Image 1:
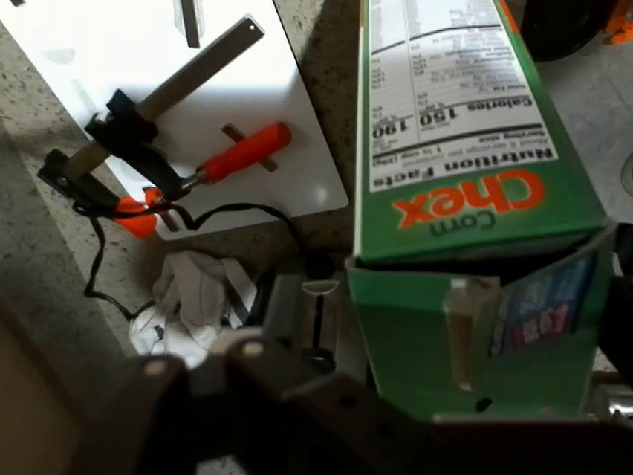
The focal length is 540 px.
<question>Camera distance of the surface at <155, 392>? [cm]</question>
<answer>10.2 centimetres.</answer>
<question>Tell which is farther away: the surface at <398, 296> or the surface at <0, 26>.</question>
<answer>The surface at <0, 26>.</answer>
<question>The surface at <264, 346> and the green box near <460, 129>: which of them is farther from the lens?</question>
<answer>The green box near <460, 129>.</answer>
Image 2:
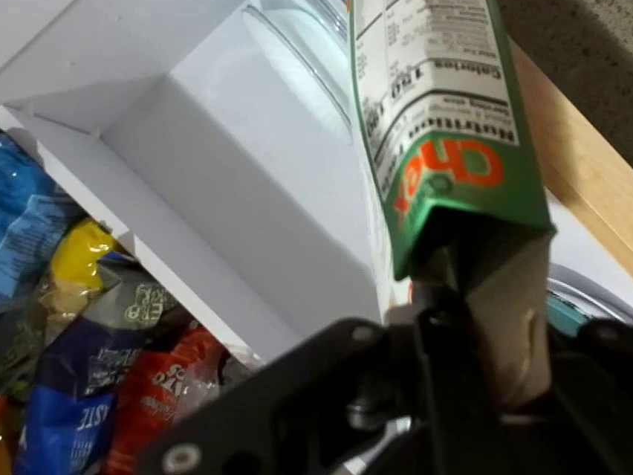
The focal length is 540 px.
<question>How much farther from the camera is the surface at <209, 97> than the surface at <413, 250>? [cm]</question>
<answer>61.0 centimetres.</answer>
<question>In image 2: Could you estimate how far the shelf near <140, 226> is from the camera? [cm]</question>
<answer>54.7 centimetres.</answer>
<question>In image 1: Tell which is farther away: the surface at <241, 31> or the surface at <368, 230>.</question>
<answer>The surface at <241, 31>.</answer>
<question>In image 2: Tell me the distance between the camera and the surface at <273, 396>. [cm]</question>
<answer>10.0 centimetres.</answer>
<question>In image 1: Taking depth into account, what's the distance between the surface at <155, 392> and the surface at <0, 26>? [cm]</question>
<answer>41.5 centimetres.</answer>
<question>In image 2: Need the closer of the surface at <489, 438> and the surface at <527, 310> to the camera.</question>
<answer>The surface at <489, 438>.</answer>
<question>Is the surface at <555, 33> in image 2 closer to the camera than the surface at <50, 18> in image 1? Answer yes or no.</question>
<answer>No.</answer>
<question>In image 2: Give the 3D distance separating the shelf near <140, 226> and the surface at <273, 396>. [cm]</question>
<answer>47.8 centimetres.</answer>
